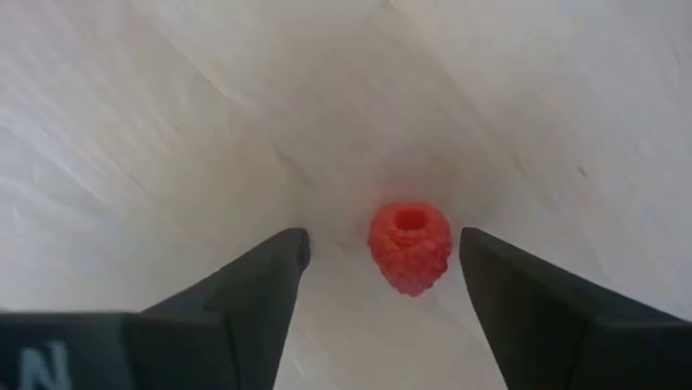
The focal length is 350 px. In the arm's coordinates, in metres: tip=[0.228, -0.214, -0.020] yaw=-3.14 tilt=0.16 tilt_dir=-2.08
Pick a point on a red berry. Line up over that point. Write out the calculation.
Red berry: pixel (410, 246)
Spot straight below the gripper: (379, 253)
Error right in the picture ≈ 0.004 m
Error up in the picture ≈ 0.011 m
Picture right, in the arm's axes = (cos(yaw), sin(yaw)) = (cos(-3.14), sin(-3.14)) = (-1.000, -0.002)
Picture up, in the arm's axes = (-sin(yaw), cos(yaw)) = (0.002, -1.000)
Move = error right · picture right + error up · picture up = 0.004 · (-1.000, -0.002) + 0.011 · (0.002, -1.000) = (-0.004, -0.011) m
Target = tip + move = (0.228, -0.214) + (-0.004, -0.011) = (0.224, -0.225) m
Distance to move = √((-0.004)² + (-0.011)²) = 0.012 m
Lined up before moving (within 0.02 m)? 0.012 < 0.02, so yes
